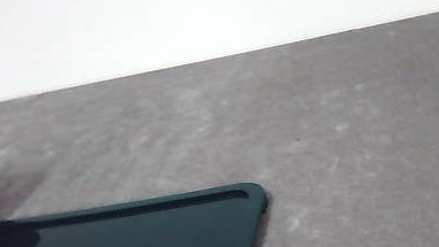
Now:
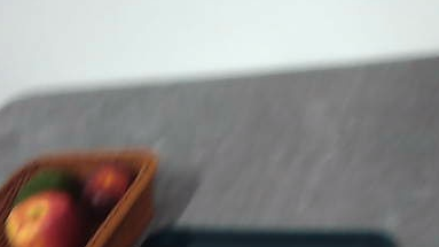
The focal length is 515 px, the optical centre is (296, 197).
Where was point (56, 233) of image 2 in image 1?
out of view
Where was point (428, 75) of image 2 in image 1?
[305, 54]
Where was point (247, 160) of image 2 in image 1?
[105, 147]
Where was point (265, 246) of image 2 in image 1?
[113, 220]
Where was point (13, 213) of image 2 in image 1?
out of view
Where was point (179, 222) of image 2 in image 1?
[13, 216]
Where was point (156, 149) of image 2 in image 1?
[1, 154]
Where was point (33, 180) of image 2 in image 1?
out of view
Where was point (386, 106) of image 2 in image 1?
[262, 82]
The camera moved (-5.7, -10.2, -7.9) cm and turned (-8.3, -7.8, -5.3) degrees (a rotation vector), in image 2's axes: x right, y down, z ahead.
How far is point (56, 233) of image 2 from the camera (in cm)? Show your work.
Match in image 1: out of view, so can't triangulate
Depth: about 51.2 cm
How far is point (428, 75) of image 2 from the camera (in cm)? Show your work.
Match in image 1: (305, 54)
Lens distortion: small
Without the rotation = (305, 54) rotated by (8.3, 7.8, 5.3) degrees = (396, -28)
Shift in y = -28 - 75 = -103 px
Pixels from centre = -28 - 197 = -225 px
Depth = (focal length * move down - pixels from centre * move ahead) / shift = (515 * (-10.2) - (-225) * (-7.9)) / (-103) = (-5253 - 1777.5) / (-103) = -7030.5 / (-103) = 68.3 cm
